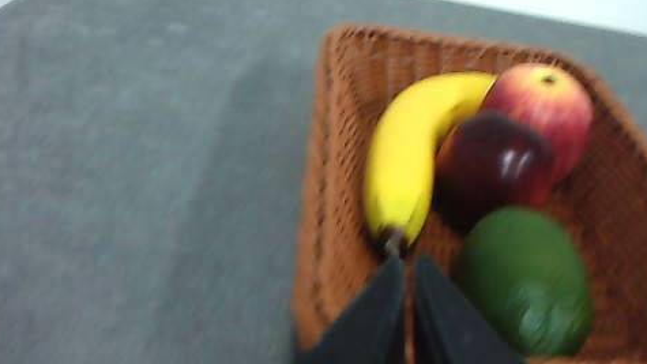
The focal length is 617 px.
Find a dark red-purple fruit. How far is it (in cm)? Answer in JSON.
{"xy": [495, 167], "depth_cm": 31.0}
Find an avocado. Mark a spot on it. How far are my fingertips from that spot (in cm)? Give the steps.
Where the fingertips would meet: pixel (414, 273), depth ≈ 12.3 cm
Avocado: pixel (524, 279), depth ≈ 24.3 cm
Forward = object depth - fingertip depth = 24.3 - 12.3 = 12.0 cm
Right of the fingertips ≈ 4.4 cm
Down from the fingertips ≈ 3.2 cm
Distance = √(forward² + right² + down²) = √(12.0² + 4.4² + 3.2²) = 13.2 cm
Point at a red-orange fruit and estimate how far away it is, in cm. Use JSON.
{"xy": [548, 105], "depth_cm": 35.3}
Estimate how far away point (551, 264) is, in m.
0.250
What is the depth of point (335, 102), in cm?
32.8
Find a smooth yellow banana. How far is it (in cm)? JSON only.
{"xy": [406, 148], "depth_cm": 32.5}
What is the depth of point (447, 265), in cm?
31.4
